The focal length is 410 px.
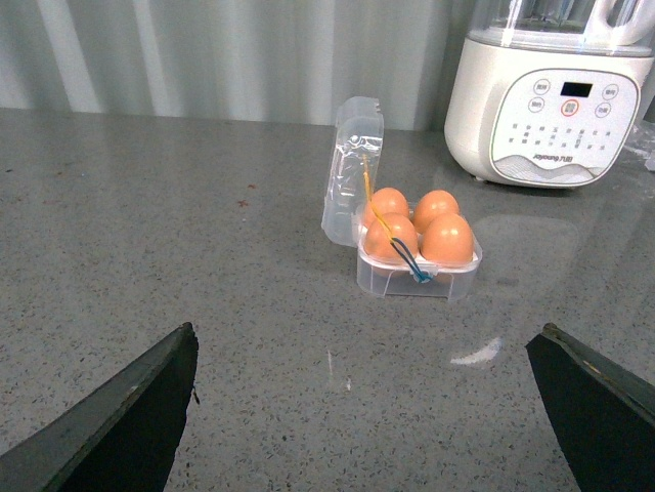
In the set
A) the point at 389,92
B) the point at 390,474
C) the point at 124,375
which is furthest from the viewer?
the point at 389,92

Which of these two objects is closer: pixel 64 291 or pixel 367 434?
pixel 367 434

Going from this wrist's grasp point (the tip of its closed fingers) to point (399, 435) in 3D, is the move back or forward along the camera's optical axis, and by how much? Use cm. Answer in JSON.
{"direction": "forward", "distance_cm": 12.6}

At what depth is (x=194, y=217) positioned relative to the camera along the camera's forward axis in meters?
0.435

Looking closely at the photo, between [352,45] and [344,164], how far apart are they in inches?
19.43

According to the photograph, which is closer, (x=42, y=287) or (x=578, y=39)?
(x=42, y=287)

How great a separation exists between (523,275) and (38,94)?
0.867 m

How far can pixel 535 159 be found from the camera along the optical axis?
48.4 centimetres

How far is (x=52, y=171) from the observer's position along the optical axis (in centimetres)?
52.2

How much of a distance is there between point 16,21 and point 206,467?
82.9 cm

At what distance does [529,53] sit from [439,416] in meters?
0.398

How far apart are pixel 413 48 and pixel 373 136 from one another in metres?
0.502

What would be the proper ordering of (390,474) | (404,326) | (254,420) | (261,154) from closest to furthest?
(390,474) < (254,420) < (404,326) < (261,154)

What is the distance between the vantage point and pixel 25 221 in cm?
40.9

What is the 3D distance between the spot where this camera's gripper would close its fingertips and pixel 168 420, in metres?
0.047

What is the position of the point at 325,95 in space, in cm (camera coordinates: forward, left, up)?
(73.0, 0.2, 28.0)

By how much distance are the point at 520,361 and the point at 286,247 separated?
8.64 inches

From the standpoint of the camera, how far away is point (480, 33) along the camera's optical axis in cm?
50.6

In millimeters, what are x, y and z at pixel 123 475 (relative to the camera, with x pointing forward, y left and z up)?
(70, 35, -39)

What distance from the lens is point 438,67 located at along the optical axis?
0.696 m

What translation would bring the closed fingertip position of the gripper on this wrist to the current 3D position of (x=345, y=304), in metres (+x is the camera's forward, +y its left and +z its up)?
(0.221, -0.006, -0.020)

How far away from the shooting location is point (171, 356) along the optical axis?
0.085 m

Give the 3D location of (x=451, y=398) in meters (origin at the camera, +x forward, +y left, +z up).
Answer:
(0.251, -0.077, -0.090)

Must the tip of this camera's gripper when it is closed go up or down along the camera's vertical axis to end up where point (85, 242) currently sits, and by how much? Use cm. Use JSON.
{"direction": "up", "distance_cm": 3.1}

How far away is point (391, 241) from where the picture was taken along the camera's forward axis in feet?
1.033

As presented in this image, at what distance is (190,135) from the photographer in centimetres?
68.6
